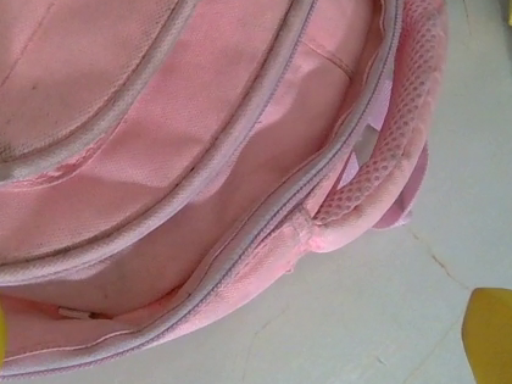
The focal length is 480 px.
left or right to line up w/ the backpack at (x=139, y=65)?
left

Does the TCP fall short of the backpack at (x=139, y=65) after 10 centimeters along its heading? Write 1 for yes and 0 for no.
0

